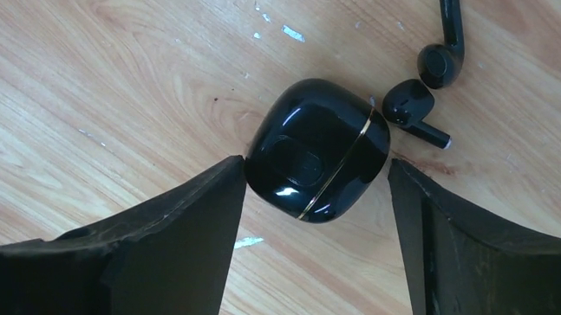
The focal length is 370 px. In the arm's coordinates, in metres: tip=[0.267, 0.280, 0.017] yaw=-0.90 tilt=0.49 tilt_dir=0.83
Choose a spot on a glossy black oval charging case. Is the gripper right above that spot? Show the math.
Glossy black oval charging case: at (318, 151)
Going straight down, the gripper lands at: (319, 165)
Error right in the picture: about 0.002 m
Error up in the picture: about 0.016 m
Picture right, in the arm's axes = (cos(yaw), sin(yaw)) = (cos(-0.90), sin(-0.90)) = (0.622, -0.783)
Picture up, in the arm's axes = (-sin(yaw), cos(yaw)) = (0.783, 0.622)
Move = error right * picture right + error up * picture up = 0.002 * (0.622, -0.783) + 0.016 * (0.783, 0.622) = (0.014, 0.008) m
New position = tip + move = (0.267, 0.280) + (0.014, 0.008) = (0.281, 0.288) m
Length of the move = sqrt(0.014^2 + 0.008^2) = 0.016 m
Lined up (within 0.02 m)? 0.016 < 0.02, so yes
